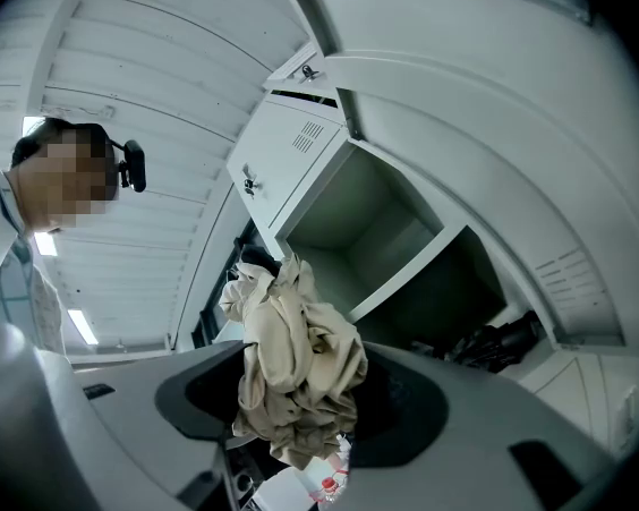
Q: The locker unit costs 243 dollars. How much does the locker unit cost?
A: 243 dollars
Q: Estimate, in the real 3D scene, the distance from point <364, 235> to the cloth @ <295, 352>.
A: 0.598 m.
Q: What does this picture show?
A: A gripper holds a bunched-up beige cloth in front of open metal lockers, while a person wearing a head-mounted device stands at the left.
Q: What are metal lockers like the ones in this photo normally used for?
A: They are used for storing clothes and personal belongings.
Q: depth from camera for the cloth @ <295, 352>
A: 0.093 m.
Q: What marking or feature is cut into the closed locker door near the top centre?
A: Rows of vent slots
